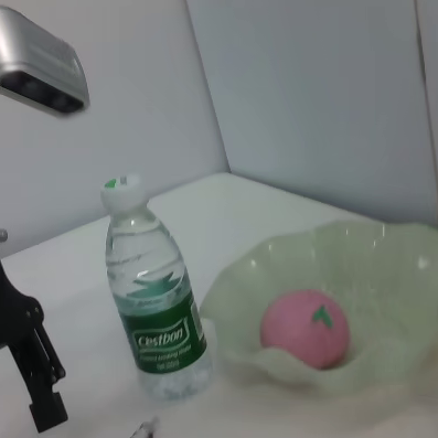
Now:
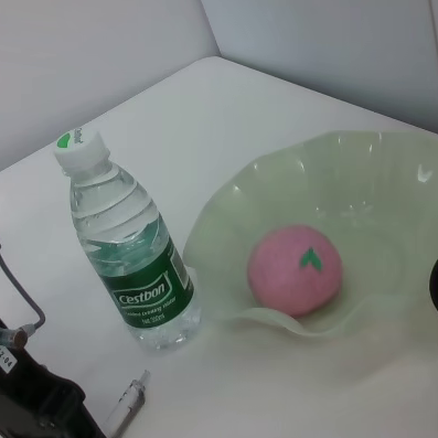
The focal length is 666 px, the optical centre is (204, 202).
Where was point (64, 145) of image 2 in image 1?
[112, 185]
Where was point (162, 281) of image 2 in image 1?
[181, 326]
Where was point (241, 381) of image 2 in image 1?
[249, 429]
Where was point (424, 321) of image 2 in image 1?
[426, 383]
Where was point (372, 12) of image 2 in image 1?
[376, 129]
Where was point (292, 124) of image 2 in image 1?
[298, 225]
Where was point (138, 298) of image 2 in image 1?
[157, 340]
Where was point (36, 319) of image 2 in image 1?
hidden
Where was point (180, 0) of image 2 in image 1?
[199, 119]
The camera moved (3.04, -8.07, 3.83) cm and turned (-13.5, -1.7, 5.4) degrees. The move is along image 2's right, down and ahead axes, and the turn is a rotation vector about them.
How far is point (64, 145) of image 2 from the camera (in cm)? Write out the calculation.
In image 1: (112, 185)
Lens distortion: small
Corrected for the turn = (112, 185) rotated by (13.5, 1.7, -5.4) degrees = (121, 33)
Parallax in y = 33 − 145 = -112 px
Pixels from centre = 33 − 202 = -169 px
Depth = (focal length × move down − pixels from centre × move ahead) / parallax = (666 × (-8.07) − (-169) × 3.83) / (-112) = (-5374.62 − (-647.27)) / (-112) = -4727.35 / (-112) = 42.2 cm
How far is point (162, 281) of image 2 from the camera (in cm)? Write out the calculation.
In image 1: (181, 326)
Lens distortion: small
Corrected for the turn = (181, 326) rotated by (13.5, 1.7, -5.4) degrees = (205, 168)
Parallax in y = 168 − 281 = -113 px
Pixels from centre = 168 − 202 = -34 px
Depth = (focal length × move down − pixels from centre × move ahead) / parallax = (666 × (-8.07) − (-34) × 3.83) / (-113) = (-5374.62 − (-130.22)) / (-113) = -5244.4 / (-113) = 46.4 cm
